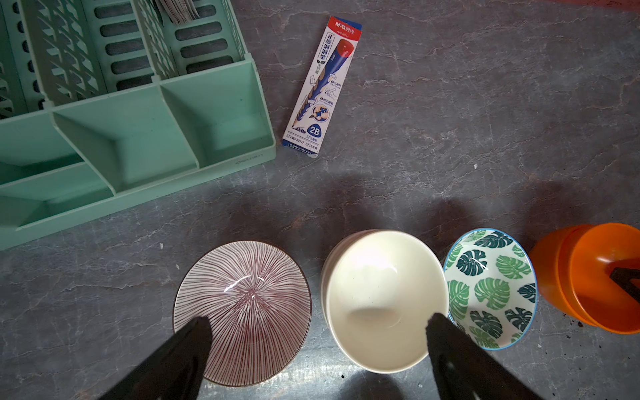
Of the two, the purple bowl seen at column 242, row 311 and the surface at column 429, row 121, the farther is the surface at column 429, row 121.
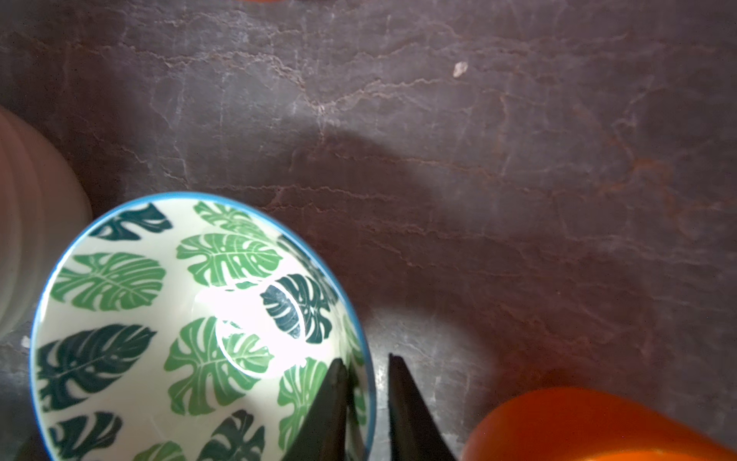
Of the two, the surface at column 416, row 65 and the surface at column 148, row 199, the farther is the surface at column 416, row 65.
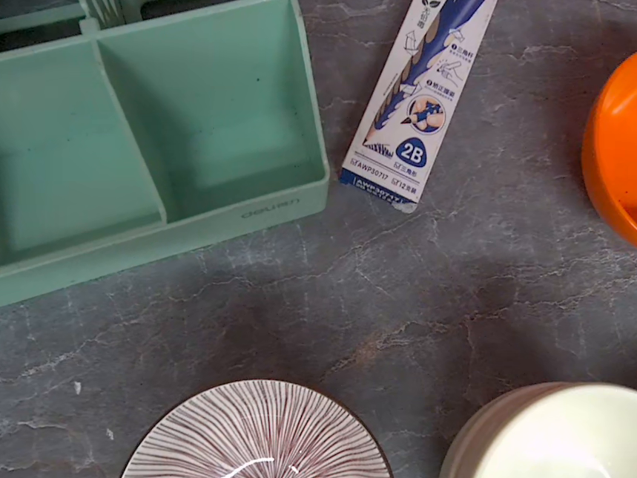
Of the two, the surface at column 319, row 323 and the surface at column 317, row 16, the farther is the surface at column 317, row 16.
